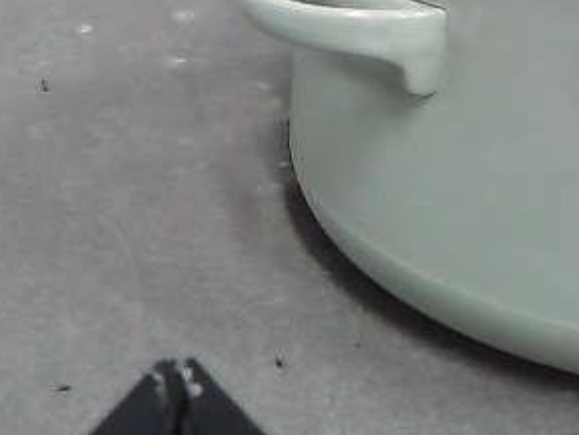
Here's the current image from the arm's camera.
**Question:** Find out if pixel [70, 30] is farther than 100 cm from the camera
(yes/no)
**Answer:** no

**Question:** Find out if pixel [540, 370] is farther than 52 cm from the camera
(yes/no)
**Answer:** no

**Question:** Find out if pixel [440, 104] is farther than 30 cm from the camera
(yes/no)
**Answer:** no

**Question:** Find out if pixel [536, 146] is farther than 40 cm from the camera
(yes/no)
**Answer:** no

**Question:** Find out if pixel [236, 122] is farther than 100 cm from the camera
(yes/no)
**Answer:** no

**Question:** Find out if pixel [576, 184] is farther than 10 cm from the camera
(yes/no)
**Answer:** yes

